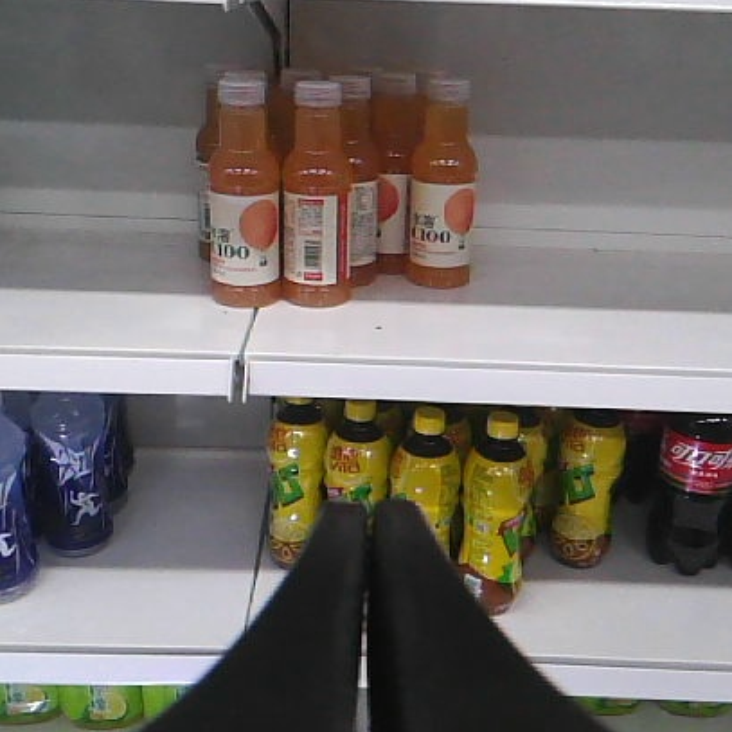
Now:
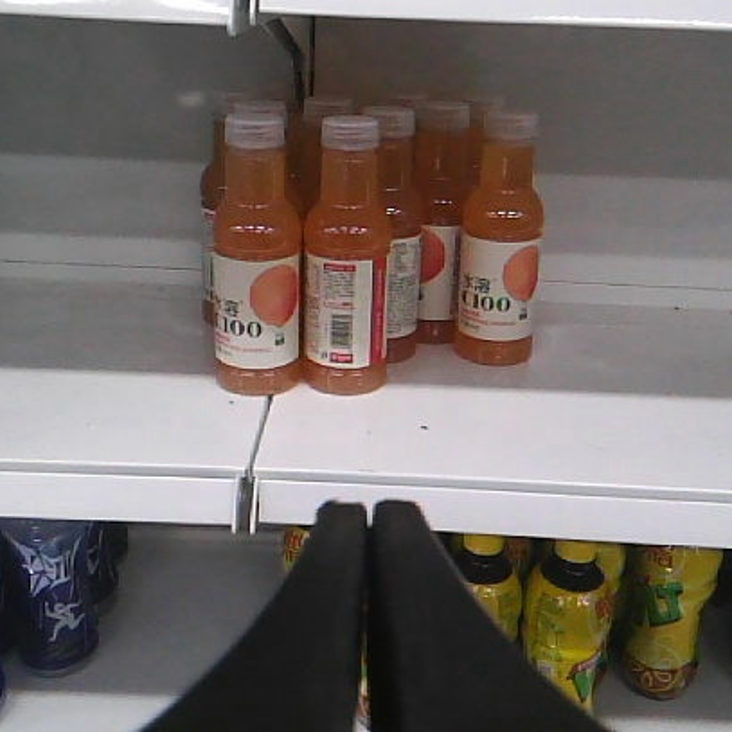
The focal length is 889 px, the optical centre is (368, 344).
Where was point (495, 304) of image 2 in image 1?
[438, 237]
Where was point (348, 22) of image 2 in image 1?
[317, 8]
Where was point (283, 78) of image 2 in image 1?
[263, 55]
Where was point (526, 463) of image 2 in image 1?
[457, 350]
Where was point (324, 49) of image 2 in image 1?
[297, 32]
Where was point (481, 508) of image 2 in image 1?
[421, 381]
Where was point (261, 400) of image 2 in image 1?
[249, 311]
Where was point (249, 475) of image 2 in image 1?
[241, 359]
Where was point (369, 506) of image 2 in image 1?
[335, 380]
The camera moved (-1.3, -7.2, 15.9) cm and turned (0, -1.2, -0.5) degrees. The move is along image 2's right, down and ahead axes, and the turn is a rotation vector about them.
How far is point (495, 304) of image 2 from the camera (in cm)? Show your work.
In image 1: (438, 237)
Lens distortion: small
Without the rotation = (438, 237) rotated by (0, 1.2, 0.5) degrees = (458, 237)
Parallax in y = 237 - 304 = -67 px
Pixels from centre = 237 - 344 = -107 px
Depth = (focal length * move down - pixels from centre * move ahead) / parallax = (889 * (-7.2) - (-107) * 15.9) / (-67) = (-6400.8 - (-1701.3)) / (-67) = -4699.5 / (-67) = 70.1 cm
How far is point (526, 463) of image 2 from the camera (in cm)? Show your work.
In image 1: (457, 350)
Lens distortion: small
Without the rotation = (457, 350) rotated by (0, 1.2, 0.5) degrees = (476, 351)
Parallax in y = 351 - 463 = -112 px
Pixels from centre = 351 - 344 = 7 px
Depth = (focal length * move down - pixels from centre * move ahead) / parallax = (889 * (-7.2) - 7 * 15.9) / (-112) = (-6400.8 - 111.3) / (-112) = -6512.1 / (-112) = 58.1 cm
